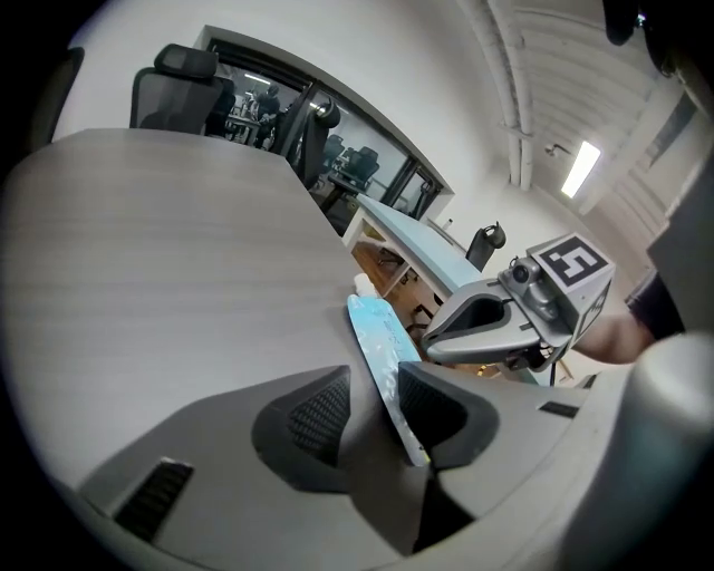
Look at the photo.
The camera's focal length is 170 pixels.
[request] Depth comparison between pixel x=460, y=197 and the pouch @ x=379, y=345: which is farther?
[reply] Pixel x=460, y=197
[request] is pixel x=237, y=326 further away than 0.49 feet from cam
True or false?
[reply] False
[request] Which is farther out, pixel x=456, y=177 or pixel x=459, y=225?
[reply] Pixel x=459, y=225
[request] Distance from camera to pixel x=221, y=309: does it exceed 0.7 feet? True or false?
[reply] False
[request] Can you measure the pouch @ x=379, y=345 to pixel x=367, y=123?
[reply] 7.1 feet
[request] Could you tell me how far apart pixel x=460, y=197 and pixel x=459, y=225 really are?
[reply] 1.9 feet
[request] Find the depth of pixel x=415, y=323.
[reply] 5.0 feet
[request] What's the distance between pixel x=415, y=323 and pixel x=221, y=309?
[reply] 5.2 feet
